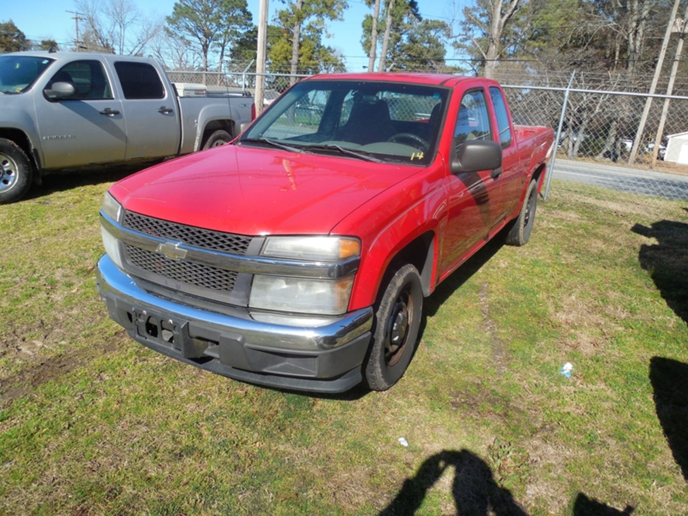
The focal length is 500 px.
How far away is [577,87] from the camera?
2088 cm

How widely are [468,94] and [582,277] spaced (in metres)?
2.48

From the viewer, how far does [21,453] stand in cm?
239

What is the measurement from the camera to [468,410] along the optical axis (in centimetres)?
293

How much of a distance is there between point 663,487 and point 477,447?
895mm

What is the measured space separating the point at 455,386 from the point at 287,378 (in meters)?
1.24

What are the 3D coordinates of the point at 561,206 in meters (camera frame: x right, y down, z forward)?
(3.63, -0.86, 8.33)

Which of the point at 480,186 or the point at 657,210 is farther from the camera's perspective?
the point at 657,210

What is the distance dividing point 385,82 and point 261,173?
144 centimetres

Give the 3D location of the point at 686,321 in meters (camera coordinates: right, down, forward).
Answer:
(2.93, 0.54, 4.28)

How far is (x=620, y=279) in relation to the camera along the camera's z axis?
5191 millimetres

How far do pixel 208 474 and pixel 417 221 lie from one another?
1.68 m

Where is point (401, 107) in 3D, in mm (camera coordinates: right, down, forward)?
(417, -1097, 3648)

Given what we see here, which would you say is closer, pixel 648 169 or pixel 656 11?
pixel 648 169

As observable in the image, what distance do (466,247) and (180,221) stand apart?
7.57 feet

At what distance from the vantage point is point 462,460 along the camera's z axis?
8.41 ft

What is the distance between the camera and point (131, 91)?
7180mm

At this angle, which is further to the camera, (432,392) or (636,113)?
(636,113)

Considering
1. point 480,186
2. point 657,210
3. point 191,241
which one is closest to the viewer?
point 191,241

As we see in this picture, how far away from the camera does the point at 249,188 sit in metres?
2.65

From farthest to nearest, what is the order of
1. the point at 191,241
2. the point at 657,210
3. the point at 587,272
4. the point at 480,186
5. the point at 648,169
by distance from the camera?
the point at 648,169
the point at 657,210
the point at 587,272
the point at 480,186
the point at 191,241

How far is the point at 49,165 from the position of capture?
638 centimetres

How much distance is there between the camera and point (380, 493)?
233cm
